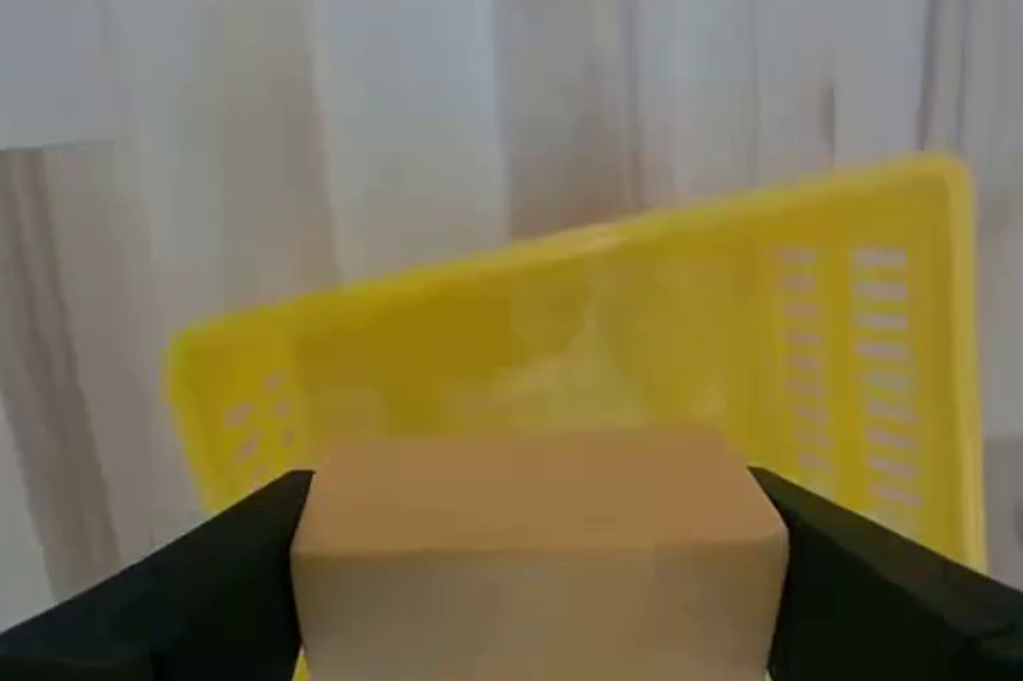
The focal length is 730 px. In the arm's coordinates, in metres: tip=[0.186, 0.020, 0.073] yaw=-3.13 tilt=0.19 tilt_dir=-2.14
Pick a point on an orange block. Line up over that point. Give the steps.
Orange block: at (538, 560)
Spot straight below the gripper: (519, 504)
Offset right in the image ≈ -0.003 m
Offset up in the image ≈ 0.003 m
Image right, in the arm's axes = (cos(yaw), sin(yaw)) = (cos(-3.13), sin(-3.13)) = (-1.000, -0.012)
Image up, in the arm's axes = (-sin(yaw), cos(yaw)) = (0.012, -1.000)
Move = offset right × image right + offset up × image up = -0.003 × (-1.000, -0.012) + 0.003 × (0.012, -1.000) = (0.003, -0.003) m
Target = tip + move = (0.186, 0.020) + (0.003, -0.003) = (0.189, 0.017) m
Length of the move = √(0.003² + (-0.003)²) = 0.004 m
Lined up before the move (within 0.02 m)? 0.004 < 0.02, so yes
